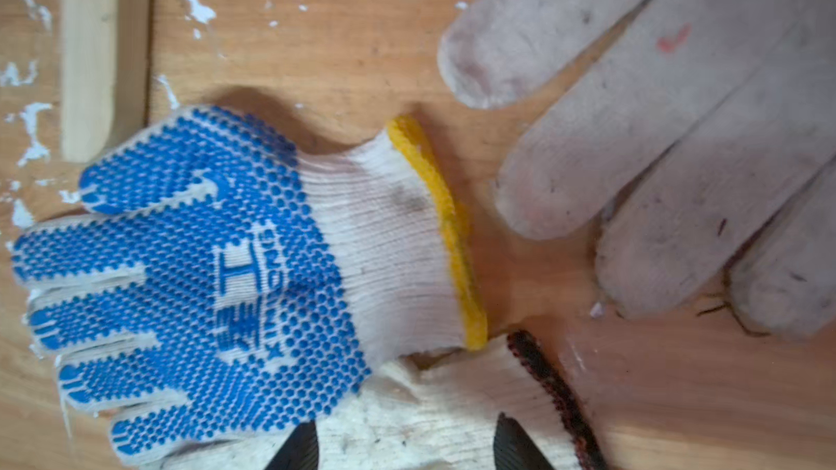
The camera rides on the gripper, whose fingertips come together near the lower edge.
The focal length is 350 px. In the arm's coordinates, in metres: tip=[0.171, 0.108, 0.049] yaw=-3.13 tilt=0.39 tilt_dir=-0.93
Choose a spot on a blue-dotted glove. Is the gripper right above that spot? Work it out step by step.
Blue-dotted glove: pixel (259, 268)
Where the gripper would land: (430, 375)
Error right in the picture ≈ -0.069 m
Error up in the picture ≈ 0.034 m
Picture right, in the arm's axes = (cos(yaw), sin(yaw)) = (cos(-3.13), sin(-3.13)) = (-1.000, -0.012)
Picture up, in the arm's axes = (-sin(yaw), cos(yaw)) = (0.012, -1.000)
Move = error right × picture right + error up × picture up = -0.069 × (-1.000, -0.012) + 0.034 × (0.012, -1.000) = (0.069, -0.033) m
Goal = tip + move = (0.171, 0.108) + (0.069, -0.033) = (0.240, 0.075) m
Distance to move = √(0.069² + (-0.033)²) = 0.076 m
Lined up (within 0.02 m)? 0.076 ≥ 0.02, so no
